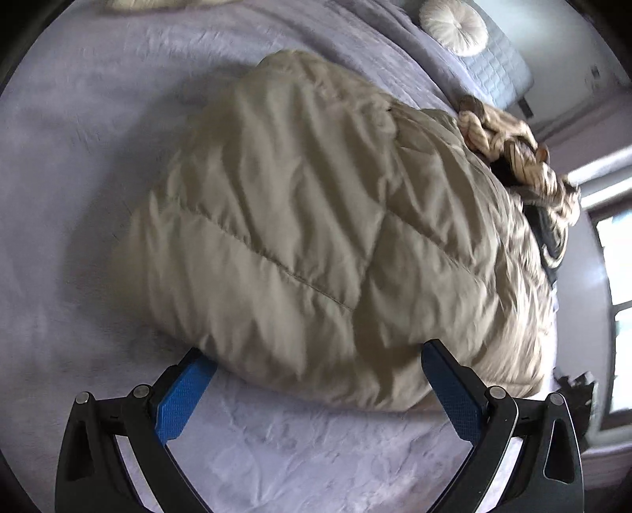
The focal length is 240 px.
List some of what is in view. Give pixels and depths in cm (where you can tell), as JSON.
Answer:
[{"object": "lilac bedspread", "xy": [71, 165]}, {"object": "round white cushion", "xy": [454, 26]}, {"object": "beige quilted puffer jacket", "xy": [316, 228], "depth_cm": 11.4}]

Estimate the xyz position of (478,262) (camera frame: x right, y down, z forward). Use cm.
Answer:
(11.5, -0.6, 14.7)

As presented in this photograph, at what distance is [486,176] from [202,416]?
0.966 ft

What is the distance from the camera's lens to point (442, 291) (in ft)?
0.416

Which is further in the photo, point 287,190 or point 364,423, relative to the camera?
point 364,423

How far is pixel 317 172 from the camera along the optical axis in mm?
118

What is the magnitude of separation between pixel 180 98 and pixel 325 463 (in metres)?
0.304

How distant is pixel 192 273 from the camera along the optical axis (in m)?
0.090

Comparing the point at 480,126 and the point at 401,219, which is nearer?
the point at 401,219

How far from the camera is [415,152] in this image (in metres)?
0.143

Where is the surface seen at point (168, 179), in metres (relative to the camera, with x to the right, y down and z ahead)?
(-0.069, -0.042, 0.093)

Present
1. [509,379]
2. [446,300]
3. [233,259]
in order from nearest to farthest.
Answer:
[233,259]
[446,300]
[509,379]

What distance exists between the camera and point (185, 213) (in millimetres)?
92

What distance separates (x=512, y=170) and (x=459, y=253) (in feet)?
1.808

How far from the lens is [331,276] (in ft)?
0.376

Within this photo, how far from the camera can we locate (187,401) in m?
0.077

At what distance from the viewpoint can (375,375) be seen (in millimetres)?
117

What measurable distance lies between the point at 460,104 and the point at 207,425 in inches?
36.13
